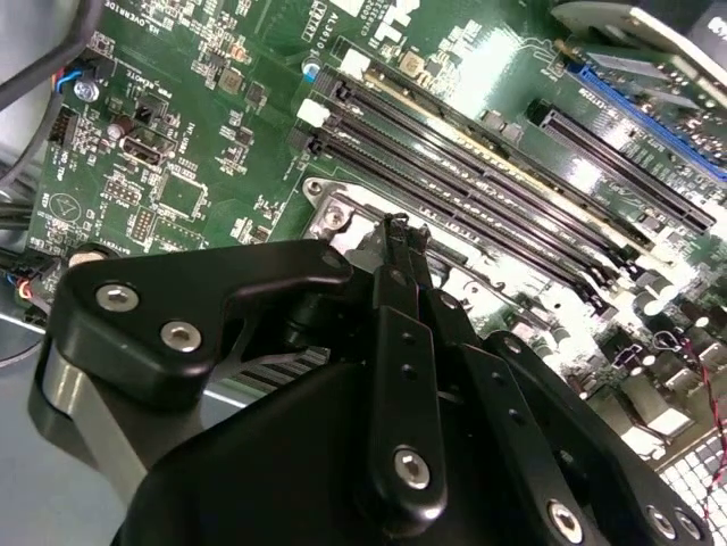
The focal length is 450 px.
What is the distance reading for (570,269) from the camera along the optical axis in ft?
0.656

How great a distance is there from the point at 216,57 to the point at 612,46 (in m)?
0.123

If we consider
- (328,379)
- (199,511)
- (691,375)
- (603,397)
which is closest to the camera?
(199,511)

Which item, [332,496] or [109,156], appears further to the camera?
[109,156]

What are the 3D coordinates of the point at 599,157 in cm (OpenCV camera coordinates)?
(8.9, -4.2, 16.7)

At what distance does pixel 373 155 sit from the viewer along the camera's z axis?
0.172 metres

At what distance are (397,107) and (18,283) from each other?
0.164 m

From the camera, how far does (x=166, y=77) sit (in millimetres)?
158

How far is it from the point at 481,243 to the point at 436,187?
34mm

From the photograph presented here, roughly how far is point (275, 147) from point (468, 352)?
11.2 cm

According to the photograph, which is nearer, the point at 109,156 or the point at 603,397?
the point at 109,156

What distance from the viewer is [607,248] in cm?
19.1

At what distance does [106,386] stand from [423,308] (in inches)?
3.14

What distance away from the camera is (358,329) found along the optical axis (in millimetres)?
110

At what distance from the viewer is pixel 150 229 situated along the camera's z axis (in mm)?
188

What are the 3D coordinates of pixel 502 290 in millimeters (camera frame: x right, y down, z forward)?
(64, 10, 205)

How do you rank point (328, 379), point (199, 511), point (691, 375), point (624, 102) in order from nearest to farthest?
1. point (199, 511)
2. point (328, 379)
3. point (624, 102)
4. point (691, 375)

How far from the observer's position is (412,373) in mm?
86

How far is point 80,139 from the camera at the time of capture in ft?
0.554

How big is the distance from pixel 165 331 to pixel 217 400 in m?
0.171

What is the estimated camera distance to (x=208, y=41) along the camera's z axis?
153 millimetres

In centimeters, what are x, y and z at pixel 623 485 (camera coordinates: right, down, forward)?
(4.9, 4.0, 8.3)

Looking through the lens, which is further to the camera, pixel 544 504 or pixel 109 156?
pixel 109 156
